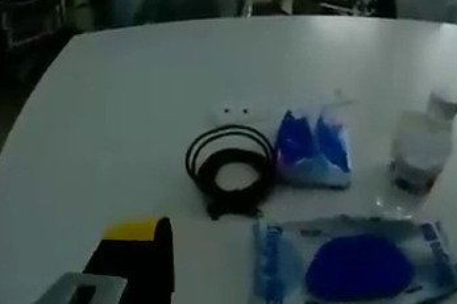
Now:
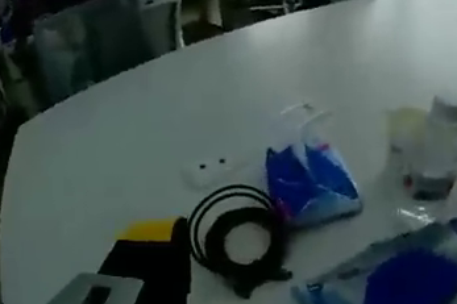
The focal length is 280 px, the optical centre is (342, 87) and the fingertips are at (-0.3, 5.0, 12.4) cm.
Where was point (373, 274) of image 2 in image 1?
[332, 242]
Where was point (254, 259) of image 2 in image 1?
[236, 189]
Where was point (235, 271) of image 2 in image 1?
[215, 193]
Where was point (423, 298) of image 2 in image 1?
[368, 282]
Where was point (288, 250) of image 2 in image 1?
[269, 196]
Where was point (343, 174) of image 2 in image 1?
[343, 152]
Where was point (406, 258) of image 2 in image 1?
[368, 241]
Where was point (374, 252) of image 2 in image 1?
[342, 222]
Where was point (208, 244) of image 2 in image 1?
[203, 166]
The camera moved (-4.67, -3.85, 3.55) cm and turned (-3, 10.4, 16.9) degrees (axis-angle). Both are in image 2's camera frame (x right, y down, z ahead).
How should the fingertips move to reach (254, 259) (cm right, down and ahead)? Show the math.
Same point in image 1: (236, 189)
Lens distortion: too large to triangulate
Depth by eye ≈ 25.7 cm
Right of the camera ≈ -9.8 cm
Down from the camera ≈ 19.1 cm
From the fingertips = (right, down, depth) − fingertips = (-9.8, 19.1, 25.7) − (-0.3, 5.0, 12.4) = (-9.5, 14.1, 13.3) cm
Between the fingers? no
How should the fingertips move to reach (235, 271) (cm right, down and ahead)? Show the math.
Same point in image 1: (215, 193)
Lens distortion: too large to triangulate
Depth by eye ≈ 24.3 cm
Right of the camera ≈ -11.9 cm
Down from the camera ≈ 20.3 cm
From the fingertips = (right, down, depth) − fingertips = (-11.9, 20.3, 24.3) − (-0.3, 5.0, 12.4) = (-11.6, 15.3, 11.9) cm
Between the fingers? no
